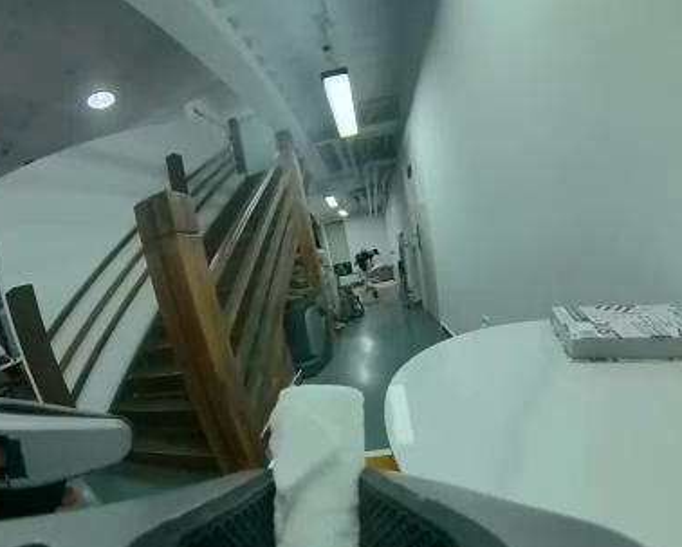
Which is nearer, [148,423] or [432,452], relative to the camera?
[432,452]

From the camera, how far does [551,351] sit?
1.201 feet

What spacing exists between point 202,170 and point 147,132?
0.999m

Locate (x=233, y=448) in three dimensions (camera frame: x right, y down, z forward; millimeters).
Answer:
(-416, 662, 858)

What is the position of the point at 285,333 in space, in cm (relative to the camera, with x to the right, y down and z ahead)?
(-44.6, 47.3, 213.7)

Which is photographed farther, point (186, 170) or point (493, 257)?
point (186, 170)

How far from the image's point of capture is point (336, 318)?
3.428 m

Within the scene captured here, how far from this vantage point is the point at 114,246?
6.562ft

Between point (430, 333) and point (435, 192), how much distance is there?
135.0 centimetres

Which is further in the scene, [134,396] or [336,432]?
[134,396]

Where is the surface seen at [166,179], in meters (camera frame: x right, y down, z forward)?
(-1.993, -1.191, 2.896)

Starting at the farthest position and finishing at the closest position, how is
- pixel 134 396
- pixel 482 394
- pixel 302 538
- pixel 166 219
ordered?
pixel 134 396, pixel 166 219, pixel 482 394, pixel 302 538

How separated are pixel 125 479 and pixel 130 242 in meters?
2.012

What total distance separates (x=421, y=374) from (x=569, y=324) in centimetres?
26.0

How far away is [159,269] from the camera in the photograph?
2.686 feet

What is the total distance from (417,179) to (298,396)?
3.080m

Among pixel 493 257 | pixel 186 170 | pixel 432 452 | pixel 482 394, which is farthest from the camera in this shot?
pixel 186 170

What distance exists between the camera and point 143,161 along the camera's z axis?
100.19 inches

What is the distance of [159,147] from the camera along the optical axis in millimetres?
2826

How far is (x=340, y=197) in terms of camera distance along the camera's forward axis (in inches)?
191.70

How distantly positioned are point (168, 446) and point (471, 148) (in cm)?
230.5

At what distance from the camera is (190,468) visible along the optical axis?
1093 millimetres

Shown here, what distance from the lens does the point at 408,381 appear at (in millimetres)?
373
